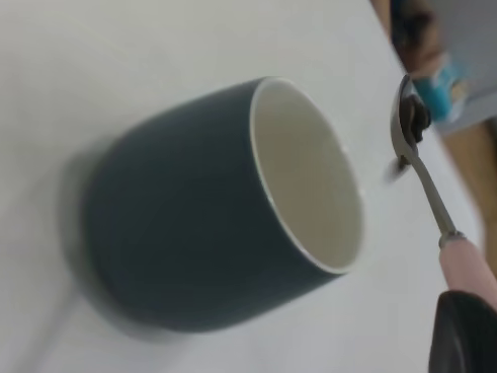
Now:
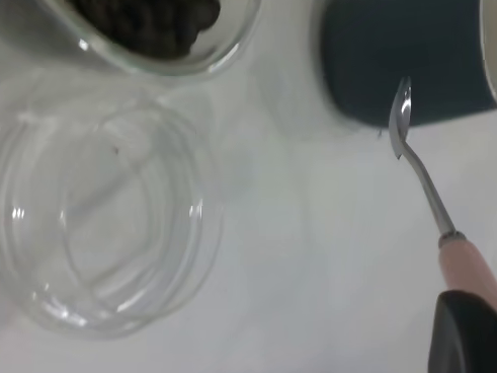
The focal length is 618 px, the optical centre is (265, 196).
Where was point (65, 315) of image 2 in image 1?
out of view
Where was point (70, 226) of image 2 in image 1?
out of view
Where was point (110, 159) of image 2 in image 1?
out of view
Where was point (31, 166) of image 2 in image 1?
out of view
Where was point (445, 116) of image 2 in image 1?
[283, 297]
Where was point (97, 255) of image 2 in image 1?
out of view
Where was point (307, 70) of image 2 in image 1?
[78, 301]
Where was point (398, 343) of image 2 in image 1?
out of view
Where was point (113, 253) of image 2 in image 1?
out of view
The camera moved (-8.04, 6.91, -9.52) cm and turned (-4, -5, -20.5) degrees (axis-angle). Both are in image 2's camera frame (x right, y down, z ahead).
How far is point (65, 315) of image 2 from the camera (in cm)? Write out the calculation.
Match in image 1: out of view, so can't triangulate
Depth ≈ 21.4 cm
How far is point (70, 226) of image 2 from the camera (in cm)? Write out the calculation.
Match in image 1: out of view, so can't triangulate
Depth ≈ 21.6 cm
